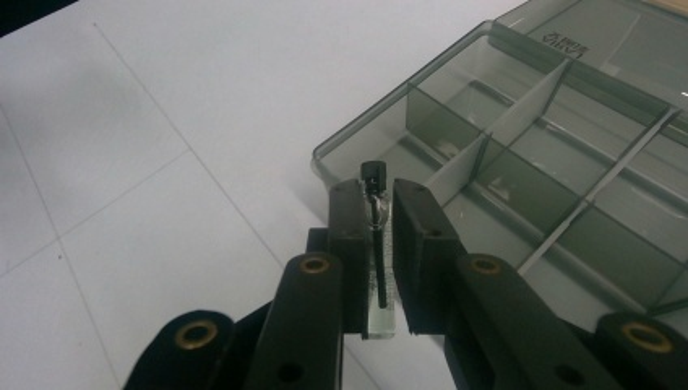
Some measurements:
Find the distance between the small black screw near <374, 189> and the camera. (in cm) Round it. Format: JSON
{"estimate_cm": 10}
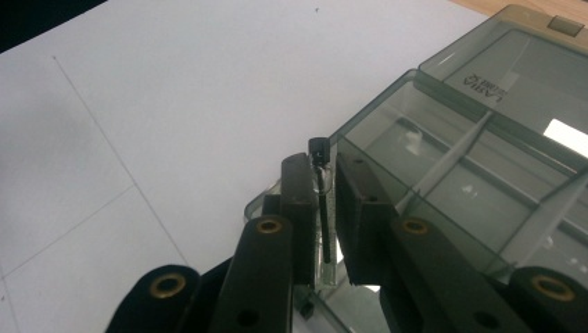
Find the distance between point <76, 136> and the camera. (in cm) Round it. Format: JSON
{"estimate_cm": 24}
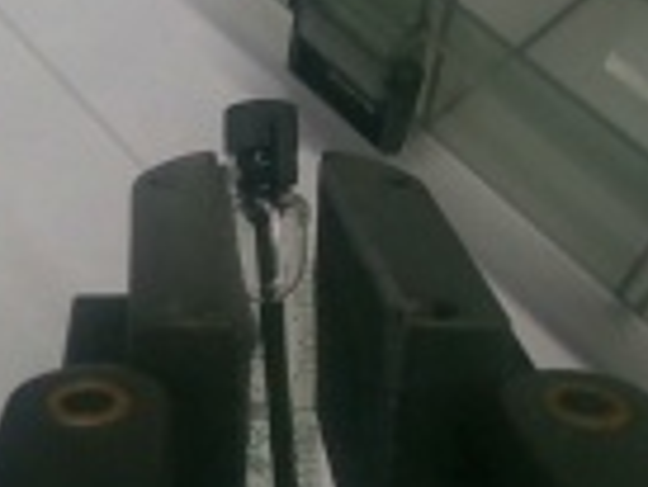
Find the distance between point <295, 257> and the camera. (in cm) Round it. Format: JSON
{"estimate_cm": 9}
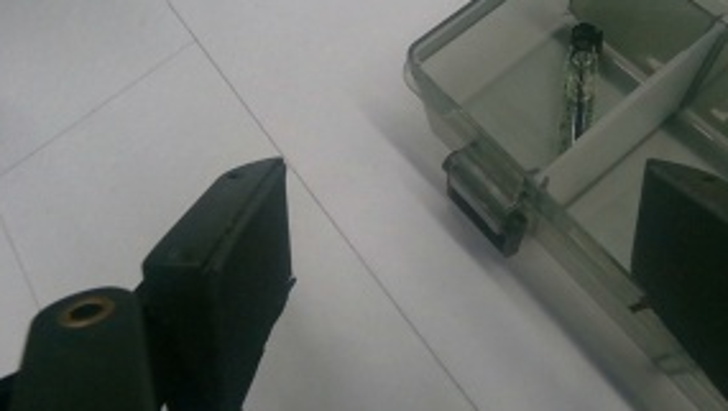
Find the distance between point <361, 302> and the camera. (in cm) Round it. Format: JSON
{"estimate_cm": 17}
